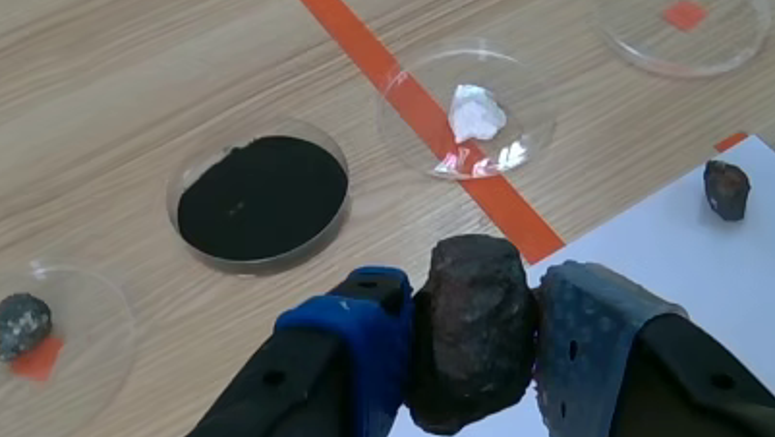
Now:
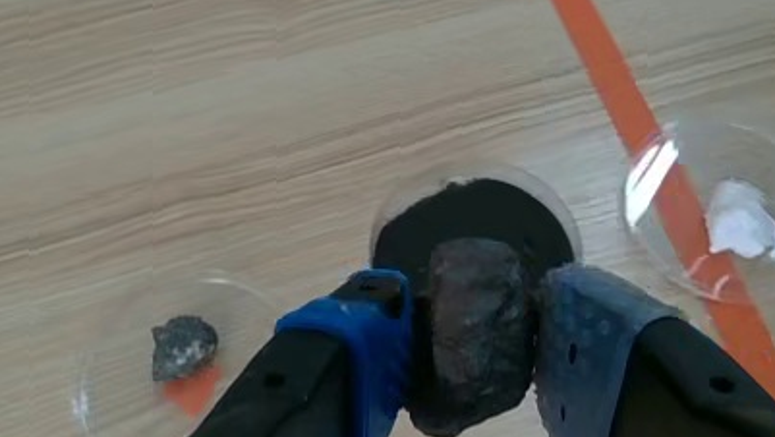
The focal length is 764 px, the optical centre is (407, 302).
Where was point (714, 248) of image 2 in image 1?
[458, 139]
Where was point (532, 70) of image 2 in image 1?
[289, 49]
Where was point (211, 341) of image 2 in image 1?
[43, 311]
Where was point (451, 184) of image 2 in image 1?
[234, 149]
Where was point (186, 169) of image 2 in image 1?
[6, 193]
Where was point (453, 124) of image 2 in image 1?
[229, 104]
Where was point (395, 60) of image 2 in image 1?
[173, 69]
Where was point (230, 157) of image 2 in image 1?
[43, 175]
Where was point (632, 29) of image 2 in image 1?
[367, 1]
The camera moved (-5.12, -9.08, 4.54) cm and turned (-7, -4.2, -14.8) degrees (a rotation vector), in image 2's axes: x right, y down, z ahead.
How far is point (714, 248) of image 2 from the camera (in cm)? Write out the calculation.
Same point in image 1: (458, 139)
Lens distortion: small
Corrected for the turn = (458, 139) rotated by (7, 4.2, 14.8) degrees = (571, 64)
Shift in y = 64 - 248 = -184 px
Pixels from centre = 64 - 302 = -238 px
Depth = (focal length * move down - pixels from centre * move ahead) / shift = (764 * (-9.08) - (-238) * 4.54) / (-184) = (-6937.12 - (-1080.52)) / (-184) = -5856.6 / (-184) = 31.8 cm
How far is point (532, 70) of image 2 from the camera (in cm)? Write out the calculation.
Same point in image 1: (289, 49)
Lens distortion: small
Corrected for the turn = (289, 49) rotated by (7, 4.2, 14.8) degrees = (424, -73)
Shift in y = -73 - 70 = -143 px
Pixels from centre = -73 - 302 = -375 px
Depth = (focal length * move down - pixels from centre * move ahead) / shift = (764 * (-9.08) - (-375) * 4.54) / (-143) = (-6937.12 - (-1702.5)) / (-143) = -5234.62 / (-143) = 36.6 cm
